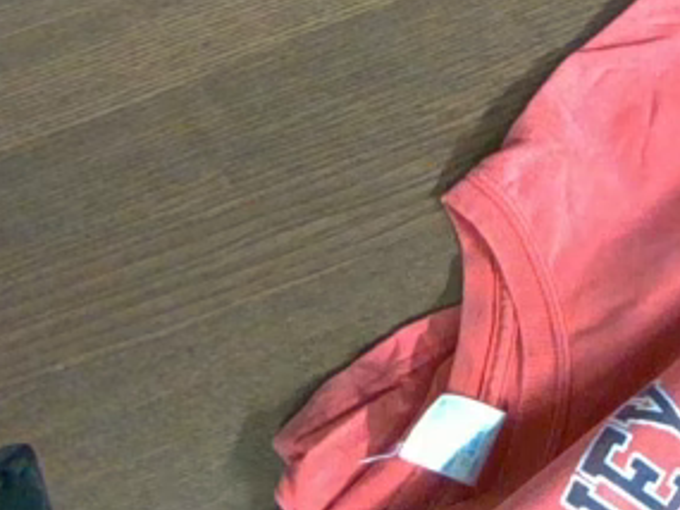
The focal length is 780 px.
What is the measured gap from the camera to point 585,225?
333 mm

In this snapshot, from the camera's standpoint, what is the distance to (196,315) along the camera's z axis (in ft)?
1.156

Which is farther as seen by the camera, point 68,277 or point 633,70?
point 68,277

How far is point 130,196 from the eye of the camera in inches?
14.17

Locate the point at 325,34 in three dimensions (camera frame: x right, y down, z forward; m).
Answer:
(-0.006, -0.103, 0.357)

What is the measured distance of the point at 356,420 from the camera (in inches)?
12.74

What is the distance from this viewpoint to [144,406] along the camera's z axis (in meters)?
0.351

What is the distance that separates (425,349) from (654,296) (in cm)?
10.2

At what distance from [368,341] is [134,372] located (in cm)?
10.3

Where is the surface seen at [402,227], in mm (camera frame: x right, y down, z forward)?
(29, -13, 347)

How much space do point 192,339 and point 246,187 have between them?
0.071m

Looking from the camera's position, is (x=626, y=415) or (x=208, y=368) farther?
(x=208, y=368)

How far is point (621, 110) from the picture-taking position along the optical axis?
0.337m

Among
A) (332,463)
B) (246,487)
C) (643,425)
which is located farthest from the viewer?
(246,487)

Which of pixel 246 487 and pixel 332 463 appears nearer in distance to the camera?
pixel 332 463

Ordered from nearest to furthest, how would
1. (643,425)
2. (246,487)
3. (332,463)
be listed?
(643,425) → (332,463) → (246,487)

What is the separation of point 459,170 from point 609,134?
7.0 cm

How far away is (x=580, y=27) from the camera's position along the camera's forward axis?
34.6cm

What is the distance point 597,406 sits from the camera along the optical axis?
31.4 centimetres

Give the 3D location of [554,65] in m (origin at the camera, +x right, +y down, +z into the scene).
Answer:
(0.100, -0.088, 0.346)

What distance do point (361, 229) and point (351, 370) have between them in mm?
62

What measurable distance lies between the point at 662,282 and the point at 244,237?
0.607 feet

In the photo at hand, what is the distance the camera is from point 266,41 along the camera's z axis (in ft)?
1.181
